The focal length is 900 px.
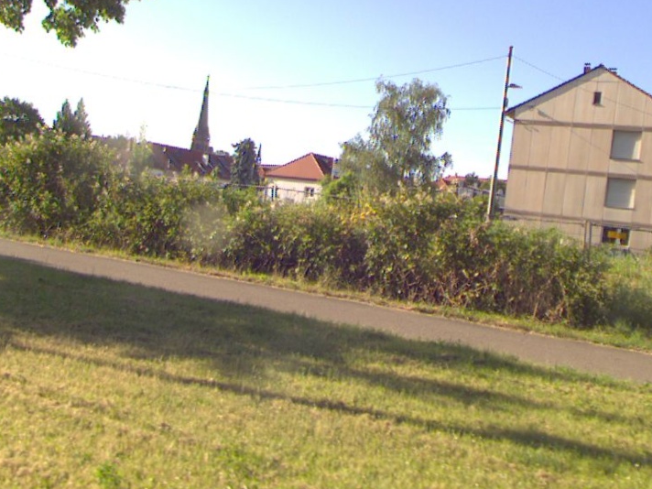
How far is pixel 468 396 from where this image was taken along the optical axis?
8.92 metres

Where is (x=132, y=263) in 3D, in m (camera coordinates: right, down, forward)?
(-4.21, 0.40, 19.61)

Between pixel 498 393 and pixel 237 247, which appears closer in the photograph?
pixel 498 393

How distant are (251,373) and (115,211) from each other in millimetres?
13319

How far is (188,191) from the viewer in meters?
21.0

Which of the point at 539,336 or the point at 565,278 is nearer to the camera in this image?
the point at 539,336

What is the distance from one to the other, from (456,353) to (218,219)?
1056 centimetres

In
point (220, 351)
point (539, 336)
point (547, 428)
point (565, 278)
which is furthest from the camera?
point (565, 278)

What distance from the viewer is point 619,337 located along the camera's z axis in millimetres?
15147

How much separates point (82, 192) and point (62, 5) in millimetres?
12480

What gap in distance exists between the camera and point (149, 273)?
17.9 meters

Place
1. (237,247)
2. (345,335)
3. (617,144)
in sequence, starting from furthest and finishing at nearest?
(617,144) > (237,247) > (345,335)

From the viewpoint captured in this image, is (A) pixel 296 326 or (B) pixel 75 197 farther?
(B) pixel 75 197

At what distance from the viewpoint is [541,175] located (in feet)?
186

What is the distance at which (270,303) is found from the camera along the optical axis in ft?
49.4

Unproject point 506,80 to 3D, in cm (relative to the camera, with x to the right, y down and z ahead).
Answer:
(713, -622, 3558)

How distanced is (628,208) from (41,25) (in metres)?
48.7

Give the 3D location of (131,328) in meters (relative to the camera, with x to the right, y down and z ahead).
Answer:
(-2.31, 0.95, 10.68)

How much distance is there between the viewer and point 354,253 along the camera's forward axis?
18.5 metres

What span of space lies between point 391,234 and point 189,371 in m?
9.62

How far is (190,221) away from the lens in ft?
66.3

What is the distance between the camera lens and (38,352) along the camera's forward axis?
8860mm

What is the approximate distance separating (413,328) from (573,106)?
45.0 m
